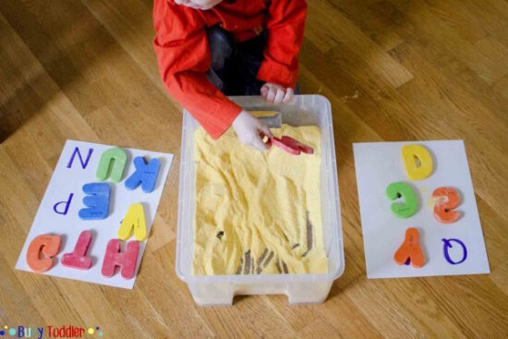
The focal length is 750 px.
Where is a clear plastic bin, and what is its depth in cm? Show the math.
Pixel: (330, 215)
Opposite edges: (230, 304), (309, 95)
Size in the image = √((309 - 230)² + (304 - 95)²) = 223 px
Actual size ≈ 38.4 cm
Distance from the camera = focal length × actual size / size in the image = 750 × 38.4 / 223 = 129.1 cm
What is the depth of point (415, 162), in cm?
145.8
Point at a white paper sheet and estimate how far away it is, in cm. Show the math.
Pixel: (95, 227)
Opposite edges: (47, 273), (134, 150)
Size in the image = √((134 - 47)² + (273 - 150)²) = 151 px
Actual size ≈ 28.7 cm
Distance from the camera = focal length × actual size / size in the image = 750 × 28.7 / 151 = 142.5 cm
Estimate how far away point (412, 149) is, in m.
1.466
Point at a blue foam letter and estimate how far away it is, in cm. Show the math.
Pixel: (95, 201)
Opposite edges: (90, 219), (100, 183)
Size in the image = √((100 - 90)² + (219 - 183)²) = 37 px
Actual size ≈ 7.0 cm
Distance from the camera = focal length × actual size / size in the image = 750 × 7.0 / 37 = 141.9 cm
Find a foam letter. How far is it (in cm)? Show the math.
Pixel: (120, 259)
Opposite edges: (103, 275), (138, 242)
Size in the image = √((138 - 103)² + (275 - 242)²) = 48 px
Actual size ≈ 8.7 cm
Distance from the camera = focal length × actual size / size in the image = 750 × 8.7 / 48 = 135.9 cm
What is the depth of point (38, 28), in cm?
165.7
